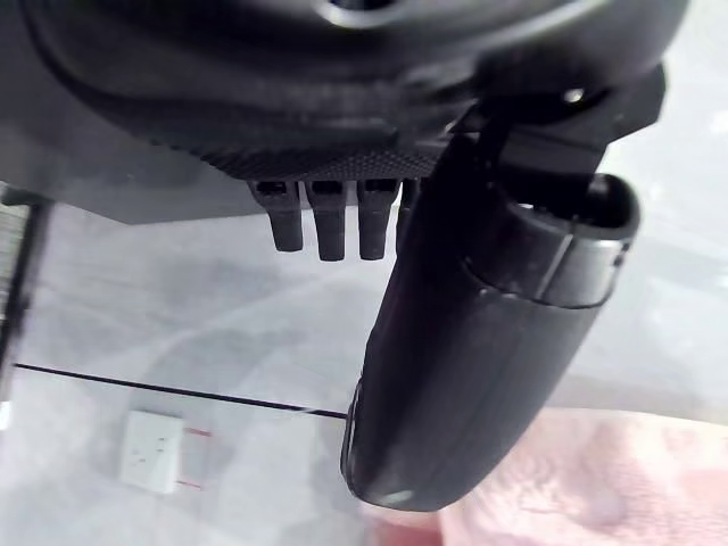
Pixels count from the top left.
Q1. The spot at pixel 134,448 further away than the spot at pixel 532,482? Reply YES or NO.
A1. YES

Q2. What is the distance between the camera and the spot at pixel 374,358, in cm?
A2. 6.7 centimetres

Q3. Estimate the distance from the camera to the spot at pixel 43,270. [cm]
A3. 60.6 centimetres

